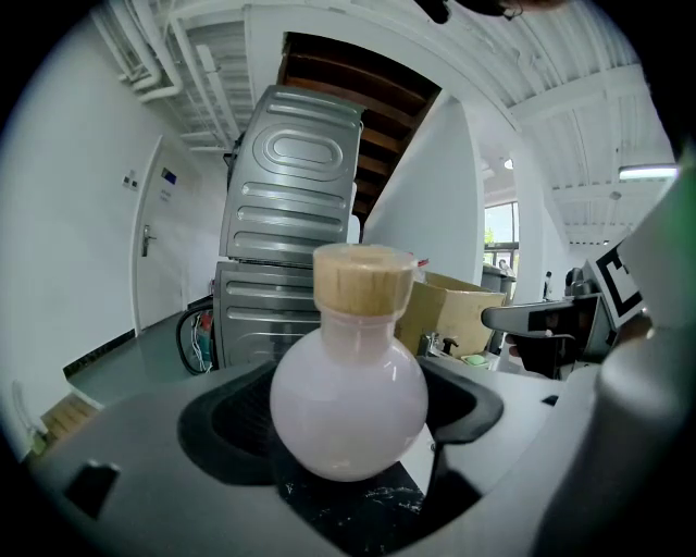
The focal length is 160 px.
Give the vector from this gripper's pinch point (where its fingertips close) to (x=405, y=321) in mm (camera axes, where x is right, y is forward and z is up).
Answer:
(210, 496, -106)

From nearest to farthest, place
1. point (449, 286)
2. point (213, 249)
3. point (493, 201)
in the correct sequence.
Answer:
point (449, 286)
point (213, 249)
point (493, 201)

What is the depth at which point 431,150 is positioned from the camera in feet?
3.792

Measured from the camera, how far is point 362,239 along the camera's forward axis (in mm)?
2493

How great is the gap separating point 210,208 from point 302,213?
2614 millimetres

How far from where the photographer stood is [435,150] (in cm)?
111.1

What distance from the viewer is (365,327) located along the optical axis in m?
0.067

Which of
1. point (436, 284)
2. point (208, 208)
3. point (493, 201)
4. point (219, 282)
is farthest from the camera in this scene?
point (493, 201)

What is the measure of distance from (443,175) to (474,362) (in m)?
1.302

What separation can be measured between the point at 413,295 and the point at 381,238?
151.1 centimetres

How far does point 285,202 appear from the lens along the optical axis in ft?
1.769

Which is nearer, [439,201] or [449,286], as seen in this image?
[449,286]

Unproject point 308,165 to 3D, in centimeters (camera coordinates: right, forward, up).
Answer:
(-15.4, 54.4, 43.7)

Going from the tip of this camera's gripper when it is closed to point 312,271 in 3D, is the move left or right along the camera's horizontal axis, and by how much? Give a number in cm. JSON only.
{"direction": "left", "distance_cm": 14.2}

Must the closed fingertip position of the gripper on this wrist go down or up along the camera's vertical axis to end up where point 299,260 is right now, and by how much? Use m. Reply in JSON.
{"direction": "up", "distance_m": 0.125}

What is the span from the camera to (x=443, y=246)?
3.570 feet

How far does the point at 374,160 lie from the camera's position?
1.484m

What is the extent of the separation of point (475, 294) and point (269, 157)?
92.0cm

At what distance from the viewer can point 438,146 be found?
107.3cm

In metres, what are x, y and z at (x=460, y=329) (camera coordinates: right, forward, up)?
(0.417, 0.531, -0.183)

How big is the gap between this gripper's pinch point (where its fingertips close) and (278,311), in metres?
0.545

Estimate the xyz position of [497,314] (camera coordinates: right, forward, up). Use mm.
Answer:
(182, 159, -43)

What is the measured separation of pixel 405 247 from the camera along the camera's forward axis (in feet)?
4.988

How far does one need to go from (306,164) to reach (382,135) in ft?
4.199

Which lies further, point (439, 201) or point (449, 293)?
point (439, 201)

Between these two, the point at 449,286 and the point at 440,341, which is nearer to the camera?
the point at 440,341

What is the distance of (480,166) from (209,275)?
3620 millimetres
